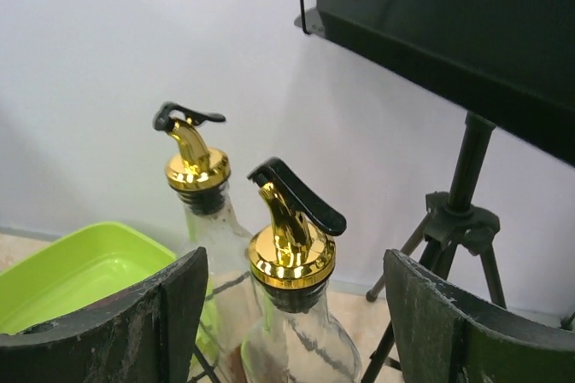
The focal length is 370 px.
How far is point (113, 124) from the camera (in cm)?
58.3
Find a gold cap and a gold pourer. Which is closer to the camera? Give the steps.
Gold cap: at (197, 171), depth ≈ 19.8 cm
Gold pourer: at (290, 251), depth ≈ 13.4 cm
Depths: 13.4 < 19.8
Closer to the camera: gold pourer
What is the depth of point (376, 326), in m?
0.584
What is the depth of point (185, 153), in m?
0.194
